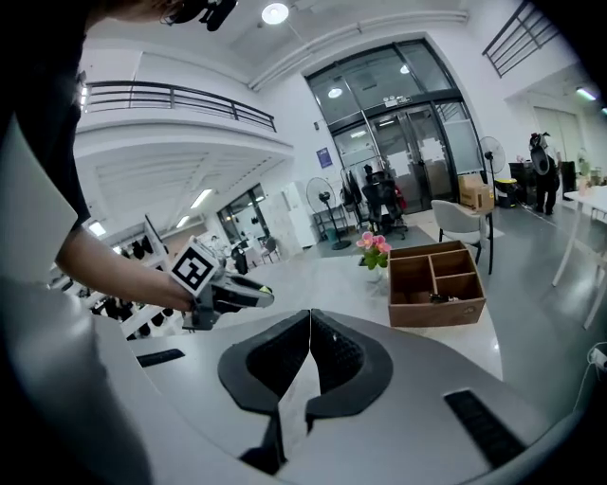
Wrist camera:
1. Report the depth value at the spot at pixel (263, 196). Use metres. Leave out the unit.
4.71
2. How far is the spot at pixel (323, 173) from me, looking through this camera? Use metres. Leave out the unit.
3.33
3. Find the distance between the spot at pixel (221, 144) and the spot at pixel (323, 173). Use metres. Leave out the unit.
2.34
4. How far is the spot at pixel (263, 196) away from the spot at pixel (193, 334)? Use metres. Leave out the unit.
4.83
